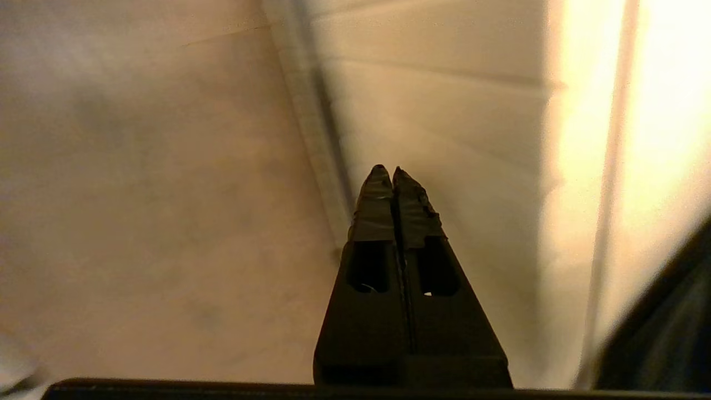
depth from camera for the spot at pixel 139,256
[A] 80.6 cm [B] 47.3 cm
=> B
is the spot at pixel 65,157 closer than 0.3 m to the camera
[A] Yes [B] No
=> B
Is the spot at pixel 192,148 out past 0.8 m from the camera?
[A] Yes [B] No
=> B
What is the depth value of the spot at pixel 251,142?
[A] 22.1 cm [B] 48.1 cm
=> B
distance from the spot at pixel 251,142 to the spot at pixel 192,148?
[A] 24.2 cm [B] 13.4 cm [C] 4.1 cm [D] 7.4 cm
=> D
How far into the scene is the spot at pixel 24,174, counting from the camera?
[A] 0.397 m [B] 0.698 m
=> A
